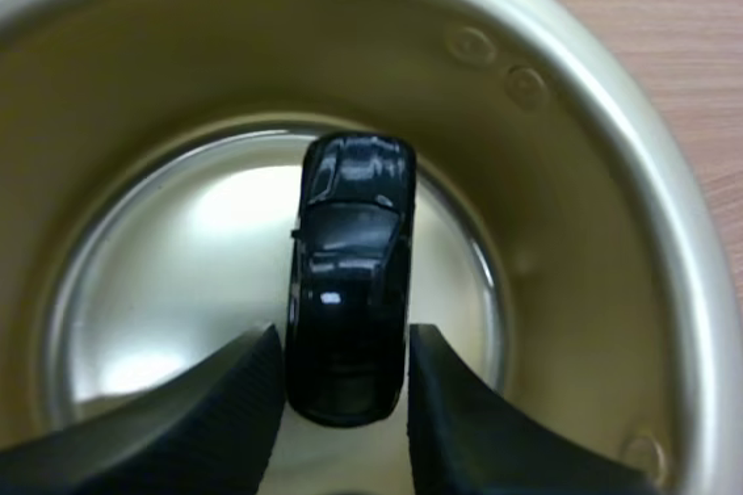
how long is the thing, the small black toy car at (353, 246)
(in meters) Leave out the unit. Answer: 0.07
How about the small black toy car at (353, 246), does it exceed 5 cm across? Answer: No
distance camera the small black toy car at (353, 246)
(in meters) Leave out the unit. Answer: 0.11
